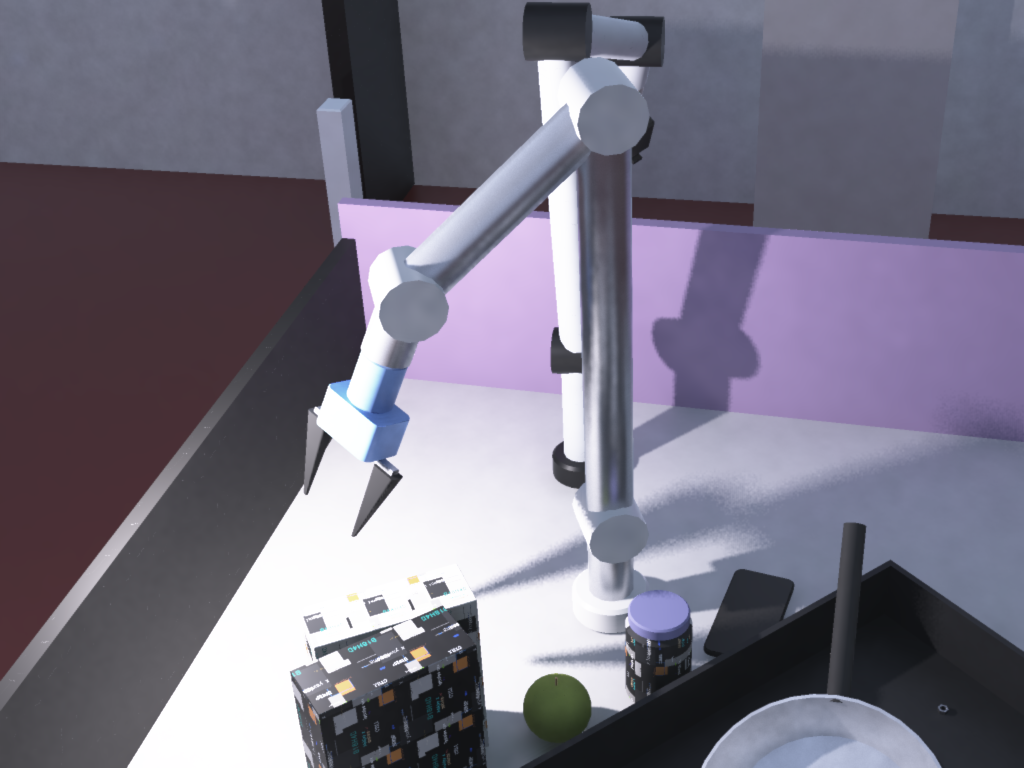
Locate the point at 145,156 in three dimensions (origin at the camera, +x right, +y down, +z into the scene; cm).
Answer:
(-117.0, -72.6, 442.9)

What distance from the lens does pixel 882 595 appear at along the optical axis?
1.566m

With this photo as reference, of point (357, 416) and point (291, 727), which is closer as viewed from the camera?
point (357, 416)

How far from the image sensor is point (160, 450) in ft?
10.294

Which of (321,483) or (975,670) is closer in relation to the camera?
(975,670)

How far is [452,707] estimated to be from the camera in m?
1.300

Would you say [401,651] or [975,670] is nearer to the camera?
[401,651]

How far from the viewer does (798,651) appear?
151.6cm

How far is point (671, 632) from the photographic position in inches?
55.88

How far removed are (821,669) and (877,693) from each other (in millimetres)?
65

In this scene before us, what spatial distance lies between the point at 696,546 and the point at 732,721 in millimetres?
290

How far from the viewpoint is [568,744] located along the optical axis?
1.352 m

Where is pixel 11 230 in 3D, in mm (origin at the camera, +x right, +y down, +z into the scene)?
(-1490, -457, 4130)

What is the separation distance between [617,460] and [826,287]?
1.611ft

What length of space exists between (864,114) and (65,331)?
6.888 ft

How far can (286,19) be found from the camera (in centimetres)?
406.1

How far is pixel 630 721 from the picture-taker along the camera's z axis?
1390 millimetres
